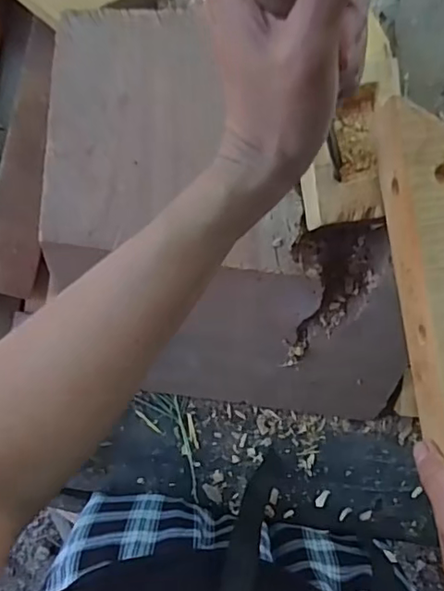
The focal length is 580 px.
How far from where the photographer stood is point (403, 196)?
361 mm

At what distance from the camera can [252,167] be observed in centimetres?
27.0

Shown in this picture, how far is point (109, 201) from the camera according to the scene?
0.45 metres

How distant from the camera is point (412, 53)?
0.44 metres

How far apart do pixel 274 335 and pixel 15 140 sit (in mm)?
294

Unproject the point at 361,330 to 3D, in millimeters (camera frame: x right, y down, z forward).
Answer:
(119, 33, 486)

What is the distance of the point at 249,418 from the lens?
611 mm

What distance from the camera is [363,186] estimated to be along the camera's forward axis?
1.332ft

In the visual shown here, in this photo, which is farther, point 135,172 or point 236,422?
point 236,422

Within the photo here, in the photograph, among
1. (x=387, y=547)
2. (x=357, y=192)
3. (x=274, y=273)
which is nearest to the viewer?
(x=357, y=192)

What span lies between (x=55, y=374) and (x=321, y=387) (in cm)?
35.7

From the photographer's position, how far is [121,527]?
0.48 m

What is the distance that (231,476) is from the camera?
0.61 metres

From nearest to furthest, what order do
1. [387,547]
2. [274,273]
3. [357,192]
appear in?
[357,192]
[274,273]
[387,547]

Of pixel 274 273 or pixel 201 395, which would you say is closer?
pixel 274 273

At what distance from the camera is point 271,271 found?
447mm

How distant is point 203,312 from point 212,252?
0.23 meters

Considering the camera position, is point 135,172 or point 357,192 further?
point 135,172

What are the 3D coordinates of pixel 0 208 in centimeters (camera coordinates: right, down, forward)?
(-20.2, -7.5, 55.1)

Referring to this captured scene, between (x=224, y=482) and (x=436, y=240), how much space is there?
0.38 meters

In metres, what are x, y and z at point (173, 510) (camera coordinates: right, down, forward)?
(-0.047, 0.215, 0.550)

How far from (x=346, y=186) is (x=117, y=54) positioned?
0.632ft

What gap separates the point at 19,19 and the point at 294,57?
1.476ft
